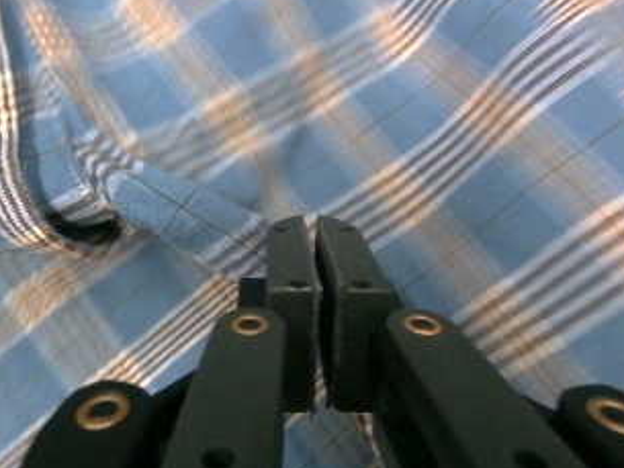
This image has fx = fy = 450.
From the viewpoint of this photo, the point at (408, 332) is 7 cm away.
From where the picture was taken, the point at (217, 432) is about 5 cm away.
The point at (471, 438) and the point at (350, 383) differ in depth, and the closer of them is the point at (471, 438).
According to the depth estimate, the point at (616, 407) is 6 cm from the camera.
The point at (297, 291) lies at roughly 8 cm from the camera.
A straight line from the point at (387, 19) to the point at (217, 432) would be 16 cm long.
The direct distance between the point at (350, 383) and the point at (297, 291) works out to 2 cm.
